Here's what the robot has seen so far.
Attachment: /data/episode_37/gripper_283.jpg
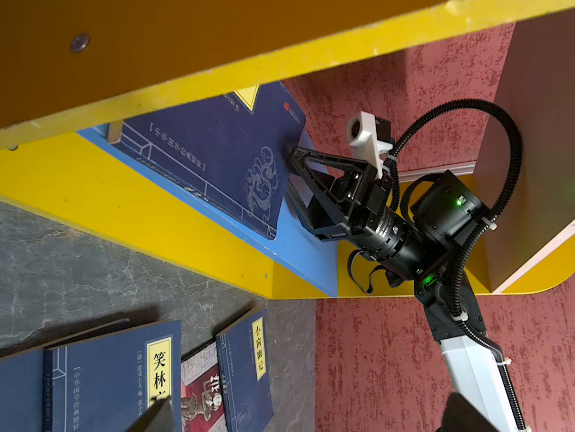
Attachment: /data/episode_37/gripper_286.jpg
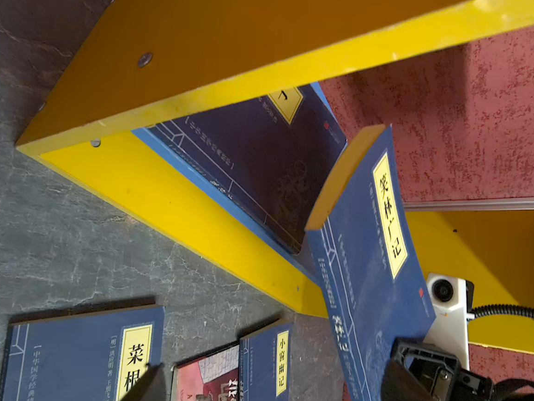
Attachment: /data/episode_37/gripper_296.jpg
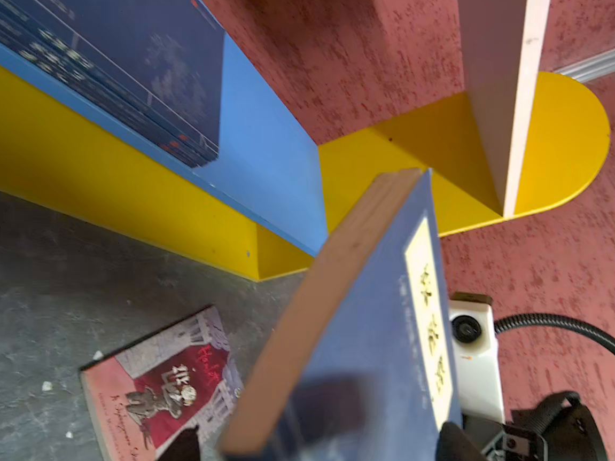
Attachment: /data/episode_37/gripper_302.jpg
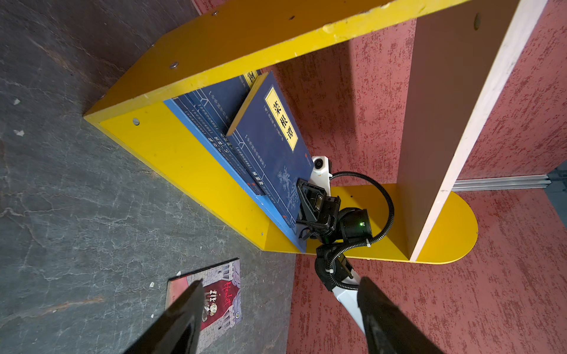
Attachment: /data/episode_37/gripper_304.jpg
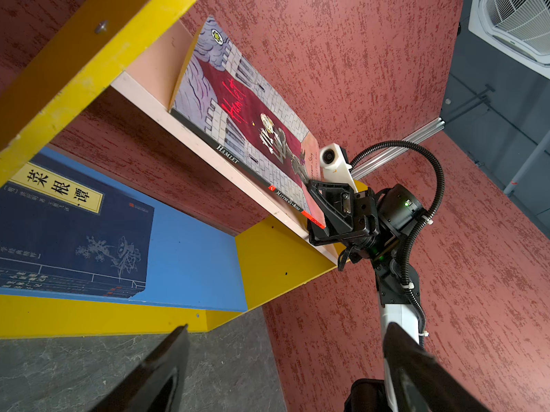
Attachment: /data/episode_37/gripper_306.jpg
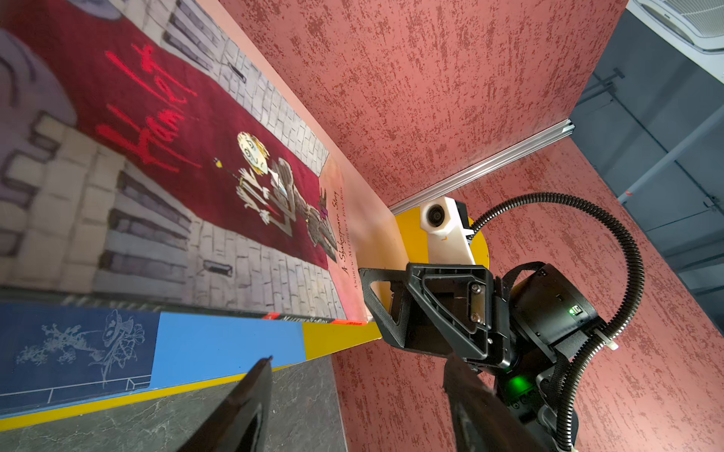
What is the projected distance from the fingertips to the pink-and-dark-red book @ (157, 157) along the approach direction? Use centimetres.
About 2.3 centimeters
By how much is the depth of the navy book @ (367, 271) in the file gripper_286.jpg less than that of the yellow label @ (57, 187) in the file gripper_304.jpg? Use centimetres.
7.3 centimeters
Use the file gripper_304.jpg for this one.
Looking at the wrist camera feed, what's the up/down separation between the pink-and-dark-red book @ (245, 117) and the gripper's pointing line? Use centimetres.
5.8 centimeters up
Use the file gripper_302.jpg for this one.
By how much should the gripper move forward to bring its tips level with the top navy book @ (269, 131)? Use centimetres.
About 20.7 centimeters
